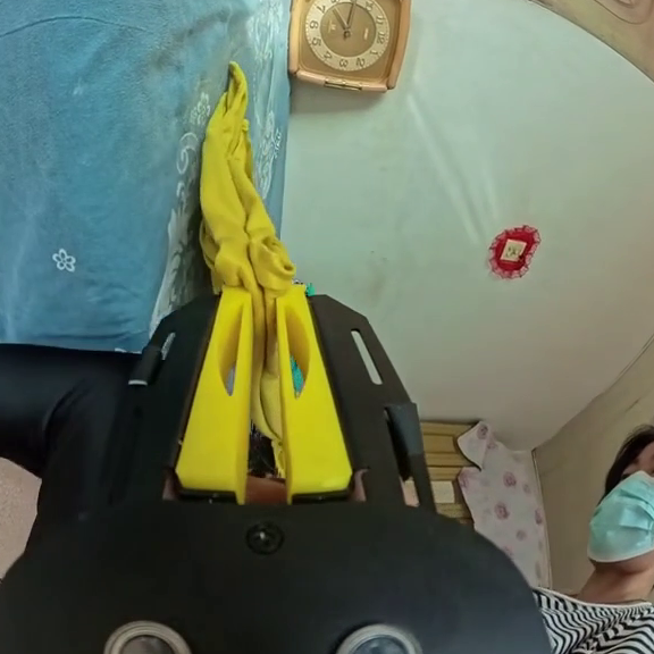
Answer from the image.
the spot at pixel (467,413) depth value: 248cm
the spot at pixel (467,413) / the spot at pixel (326,152) distance: 224cm
nearest pick (the spot at pixel (74,175), the spot at pixel (34,235)): The spot at pixel (74,175)
distance camera to the spot at pixel (474,80): 92cm
shallower of the spot at pixel (370,478) and the spot at pixel (505,167): The spot at pixel (370,478)
camera-to-spot at pixel (326,152) distance: 115cm
d(the spot at pixel (34,235), the spot at pixel (74,175)): 8cm
est. distance the spot at pixel (370,478) to the spot at pixel (505,167): 151cm
